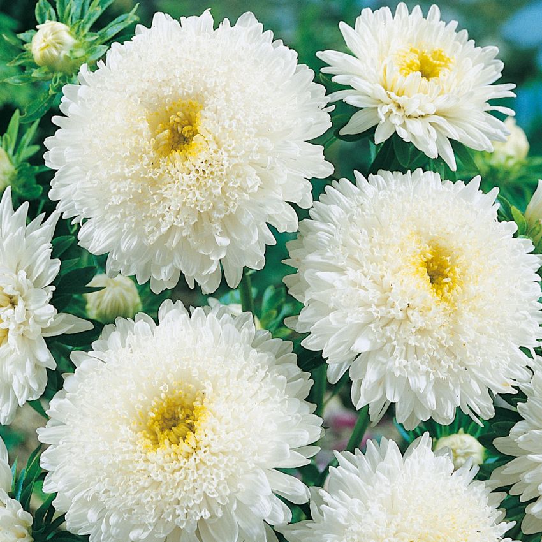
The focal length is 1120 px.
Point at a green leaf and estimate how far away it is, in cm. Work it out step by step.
Pixel: (13, 131)
Edges: (10, 153), (16, 109)
Size in pixels = √((16 - 10)² + (153 - 109)²) = 44 px
Real size ≈ 1.9 cm
Depth = focal length × real size / size in pixels = 1120 × 1.9 / 44 = 48.4 cm
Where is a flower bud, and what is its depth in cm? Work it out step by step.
Pixel: (112, 298)
Edges: (87, 303), (138, 294)
Size in pixels = √((138 - 87)² + (303 - 294)²) = 52 px
Real size ≈ 2.0 cm
Depth = focal length × real size / size in pixels = 1120 × 2.0 / 52 = 43.1 cm
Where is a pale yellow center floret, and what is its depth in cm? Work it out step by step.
Pixel: (173, 421)
Edges: (149, 451), (196, 391)
Size in pixels = √((196 - 149)² + (451 - 391)²) = 76 px
Real size ≈ 2.5 cm
Depth = focal length × real size / size in pixels = 1120 × 2.5 / 76 = 36.8 cm
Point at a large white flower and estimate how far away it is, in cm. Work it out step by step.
Pixel: (188, 149)
Edges: (81, 243), (295, 55)
Size in pixels = √((295 - 81)² + (243 - 55)²) = 285 px
Real size ≈ 9.6 cm
Depth = focal length × real size / size in pixels = 1120 × 9.6 / 285 = 37.7 cm
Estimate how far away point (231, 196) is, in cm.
36.9
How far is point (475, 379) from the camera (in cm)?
37.5
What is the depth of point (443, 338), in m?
0.369
